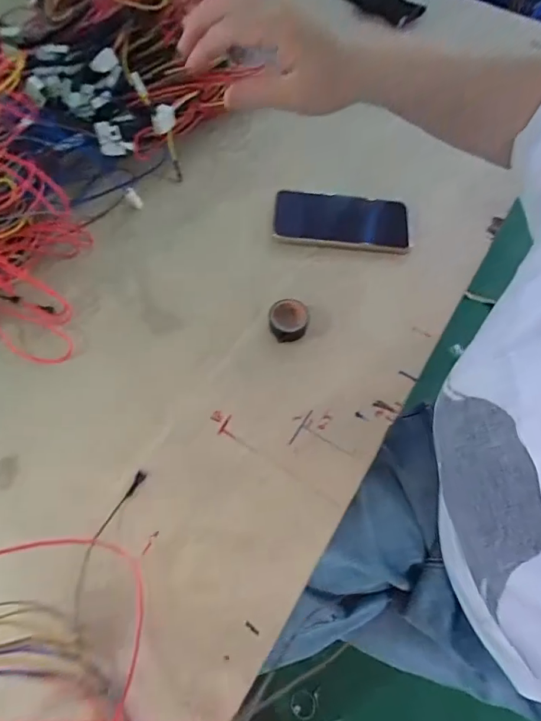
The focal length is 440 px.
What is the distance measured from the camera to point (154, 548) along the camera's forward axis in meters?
0.359

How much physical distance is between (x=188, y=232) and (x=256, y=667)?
0.451 m

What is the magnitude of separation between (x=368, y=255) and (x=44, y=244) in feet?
1.182

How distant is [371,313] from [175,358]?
0.704 feet

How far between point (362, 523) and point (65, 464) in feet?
0.982

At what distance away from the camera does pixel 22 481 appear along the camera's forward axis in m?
0.386

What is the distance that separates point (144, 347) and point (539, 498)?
351 mm

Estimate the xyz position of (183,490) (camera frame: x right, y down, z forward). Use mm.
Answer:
(-74, 112, 380)

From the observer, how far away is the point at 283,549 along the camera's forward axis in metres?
0.367

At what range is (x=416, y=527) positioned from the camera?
472 millimetres

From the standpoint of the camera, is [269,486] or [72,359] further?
[72,359]

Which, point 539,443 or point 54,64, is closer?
point 539,443

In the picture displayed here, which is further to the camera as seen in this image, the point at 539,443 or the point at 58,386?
the point at 58,386

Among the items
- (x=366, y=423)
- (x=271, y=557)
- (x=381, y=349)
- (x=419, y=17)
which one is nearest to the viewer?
(x=271, y=557)

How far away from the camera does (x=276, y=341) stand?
454 mm

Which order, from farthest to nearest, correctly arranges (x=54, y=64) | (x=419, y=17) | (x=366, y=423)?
(x=419, y=17) > (x=54, y=64) > (x=366, y=423)

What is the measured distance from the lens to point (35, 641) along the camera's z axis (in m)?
0.278

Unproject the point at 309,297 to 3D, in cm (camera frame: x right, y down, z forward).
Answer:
(4.3, -6.8, 47.9)

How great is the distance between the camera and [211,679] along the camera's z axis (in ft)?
1.045

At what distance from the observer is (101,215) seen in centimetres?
52.4

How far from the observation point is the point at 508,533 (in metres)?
0.256

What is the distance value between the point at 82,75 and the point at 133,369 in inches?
14.82

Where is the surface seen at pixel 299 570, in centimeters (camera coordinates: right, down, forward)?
(2.3, 17.1, 35.9)
